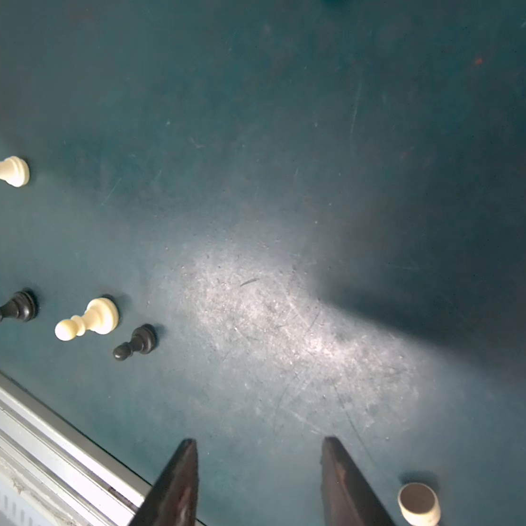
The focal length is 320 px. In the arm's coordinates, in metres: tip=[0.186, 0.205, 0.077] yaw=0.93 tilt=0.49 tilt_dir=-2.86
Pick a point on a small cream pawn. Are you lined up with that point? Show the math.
Small cream pawn: pixel (100, 318)
Where the gripper would land: (306, 364)
Offset right in the picture ≈ -0.126 m
Offset up in the picture ≈ 0.011 m
Picture right, in the arm's axes = (cos(yaw), sin(yaw)) = (cos(0.93), sin(0.93)) = (0.598, 0.802)
Picture up, in the arm's axes = (-sin(yaw), cos(yaw)) = (-0.802, 0.598)
Move = offset right × picture right + offset up × picture up = -0.126 × (0.598, 0.802) + 0.011 × (-0.802, 0.598) = (-0.084, -0.094) m
New position = tip + move = (0.186, 0.205) + (-0.084, -0.094) = (0.102, 0.111) m
Length of the move = √((-0.084)² + (-0.094)²) = 0.126 m
Lined up (within 0.02 m)? 0.126 ≥ 0.02, so no
